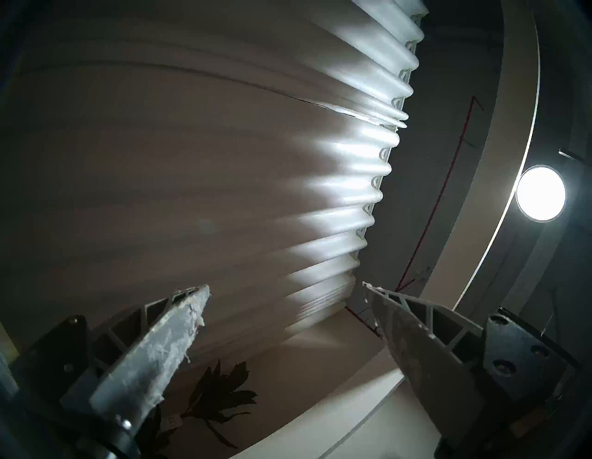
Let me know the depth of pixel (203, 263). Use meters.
1.040m or so.

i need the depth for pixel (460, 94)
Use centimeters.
About 264.2cm.

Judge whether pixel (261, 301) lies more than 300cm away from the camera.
no

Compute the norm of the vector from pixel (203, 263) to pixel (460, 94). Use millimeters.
Looks like 3766mm.

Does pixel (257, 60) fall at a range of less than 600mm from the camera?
no

